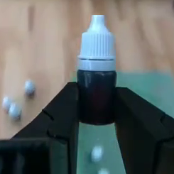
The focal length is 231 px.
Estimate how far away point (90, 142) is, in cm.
39.7
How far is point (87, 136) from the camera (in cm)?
40.2
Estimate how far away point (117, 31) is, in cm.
54.7
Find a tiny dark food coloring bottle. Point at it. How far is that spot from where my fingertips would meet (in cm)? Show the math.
Where the fingertips would meet: at (99, 94), depth ≈ 11.0 cm
Tiny dark food coloring bottle: at (98, 52), depth ≈ 9.9 cm
Ahead = object depth − fingertip depth = 9.9 − 11.0 = -1.1 cm
Right of the fingertips ≈ -0.1 cm
Down from the fingertips ≈ -2.0 cm
Total distance = √(ahead² + right² + down²) = √((-1.1)² + (-0.1)² + (-2.0)²) = 2.3 cm
